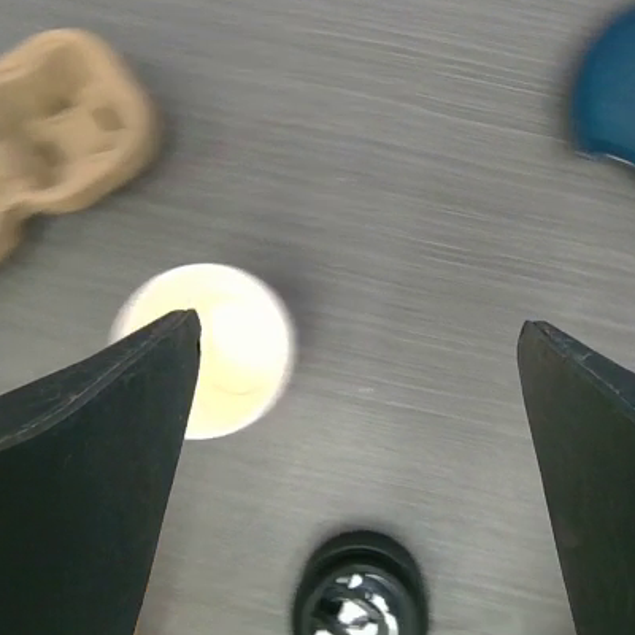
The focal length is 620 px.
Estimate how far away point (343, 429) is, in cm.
43.5
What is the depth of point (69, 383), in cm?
9.8
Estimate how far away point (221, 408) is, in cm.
31.3
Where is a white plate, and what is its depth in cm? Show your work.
Position in the image: (246, 342)
Edges: (160, 273), (266, 410)
Size in the image = √((266 − 160)² + (410 − 273)²) = 173 px
Physical size ≈ 8.9 cm
Depth = focal length × physical size ÷ size in the image = 620 × 8.9 ÷ 173 = 31.9 cm
